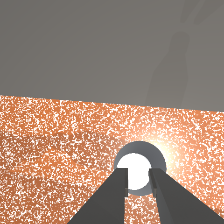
What's the distance between the gripper's fingertips and the bottle at (139,165), in cm? Answer: 2.3
